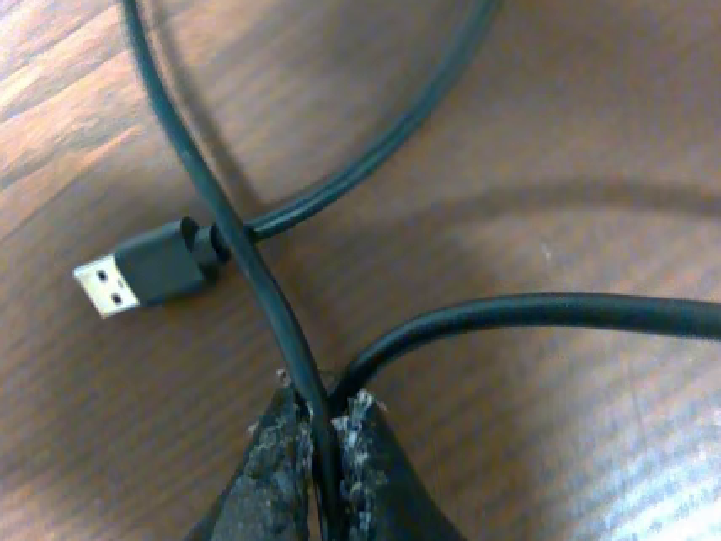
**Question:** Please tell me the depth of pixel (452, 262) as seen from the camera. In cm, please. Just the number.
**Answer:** 11.1

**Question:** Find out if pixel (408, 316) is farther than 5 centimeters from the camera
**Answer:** Yes

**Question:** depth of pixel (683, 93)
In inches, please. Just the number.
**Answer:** 4.2

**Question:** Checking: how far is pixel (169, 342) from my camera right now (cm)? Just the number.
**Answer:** 12.1

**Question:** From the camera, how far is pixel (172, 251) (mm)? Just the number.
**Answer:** 112

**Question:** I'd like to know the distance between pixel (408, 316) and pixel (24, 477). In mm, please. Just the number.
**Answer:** 98

